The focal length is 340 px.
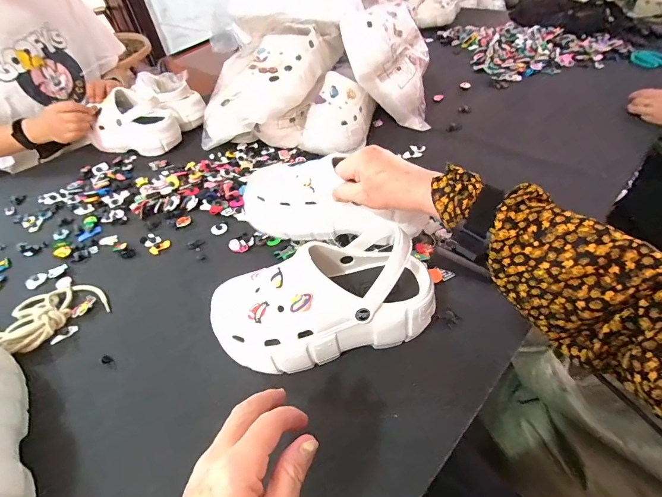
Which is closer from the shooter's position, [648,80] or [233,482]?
[233,482]

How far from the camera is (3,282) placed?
0.54 m

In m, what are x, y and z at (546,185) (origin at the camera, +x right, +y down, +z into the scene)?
(0.429, -0.125, 0.687)

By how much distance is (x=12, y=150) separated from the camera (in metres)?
0.87

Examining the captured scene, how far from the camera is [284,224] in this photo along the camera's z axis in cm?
47.7

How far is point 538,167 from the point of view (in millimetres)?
685

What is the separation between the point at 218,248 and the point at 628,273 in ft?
1.63

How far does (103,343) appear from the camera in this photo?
1.452ft

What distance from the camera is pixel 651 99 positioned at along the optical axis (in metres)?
0.72

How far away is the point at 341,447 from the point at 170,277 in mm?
344

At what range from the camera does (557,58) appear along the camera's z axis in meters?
1.01

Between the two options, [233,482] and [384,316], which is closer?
[233,482]

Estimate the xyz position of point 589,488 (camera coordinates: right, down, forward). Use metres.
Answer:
(0.452, 0.421, 0.604)

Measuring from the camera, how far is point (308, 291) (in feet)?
1.14

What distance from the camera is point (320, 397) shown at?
14.85 inches

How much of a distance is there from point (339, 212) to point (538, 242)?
9.22 inches

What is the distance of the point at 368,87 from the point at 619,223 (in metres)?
0.78

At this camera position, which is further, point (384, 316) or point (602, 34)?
point (602, 34)

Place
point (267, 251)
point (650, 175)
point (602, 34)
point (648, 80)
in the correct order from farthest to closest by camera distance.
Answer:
point (602, 34)
point (648, 80)
point (650, 175)
point (267, 251)

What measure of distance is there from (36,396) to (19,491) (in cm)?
11.7

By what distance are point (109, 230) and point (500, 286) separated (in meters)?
0.62

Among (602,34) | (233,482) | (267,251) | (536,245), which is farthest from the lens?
(602,34)

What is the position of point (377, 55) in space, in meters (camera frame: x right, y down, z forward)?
(0.091, -0.377, 0.674)
